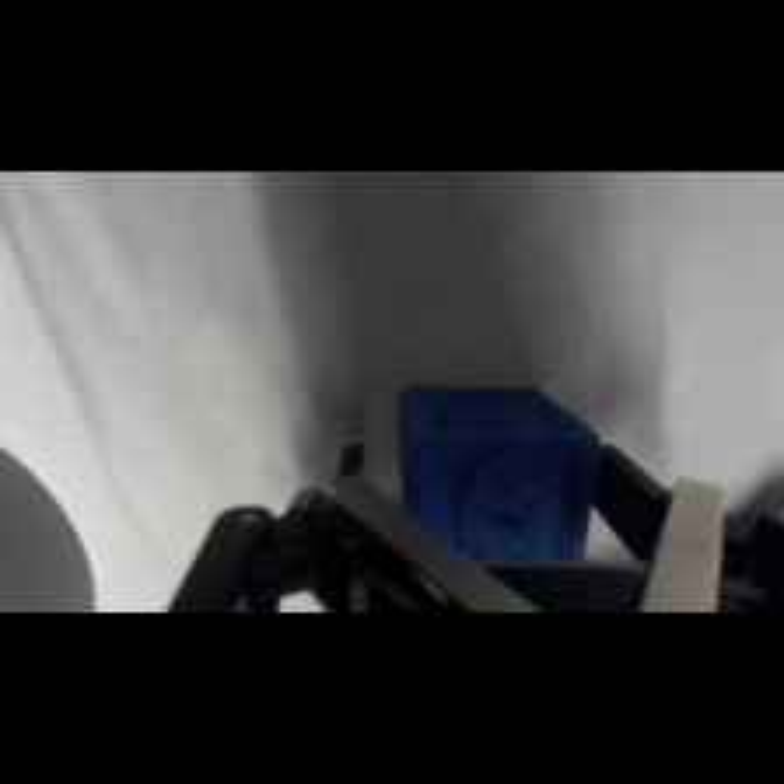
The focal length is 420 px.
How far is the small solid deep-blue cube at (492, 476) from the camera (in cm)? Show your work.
Physical span ≈ 5.7 cm
Endpoints: (404, 476), (593, 476)
Span in pixels = 593 − 404 = 189 px
Distance = focal length × physical span / span in pixels = 420 × 5.7 / 189 = 12.7 cm
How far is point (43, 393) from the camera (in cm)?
17.2
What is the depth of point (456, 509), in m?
0.132
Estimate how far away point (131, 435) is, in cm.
17.6
